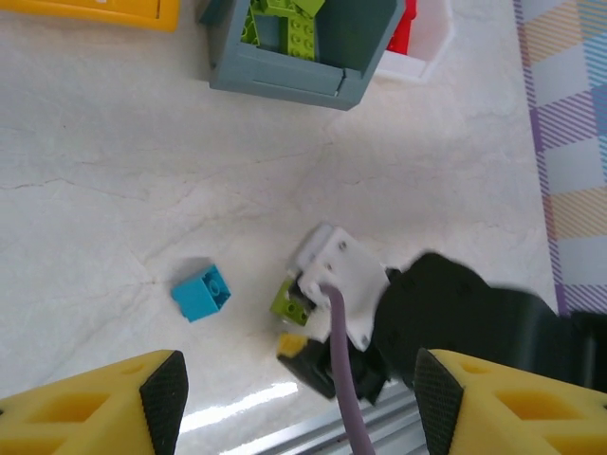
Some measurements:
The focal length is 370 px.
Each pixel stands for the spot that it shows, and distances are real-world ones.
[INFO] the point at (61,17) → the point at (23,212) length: 153 mm
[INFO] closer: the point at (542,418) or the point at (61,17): the point at (542,418)
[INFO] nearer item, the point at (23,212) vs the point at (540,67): the point at (23,212)
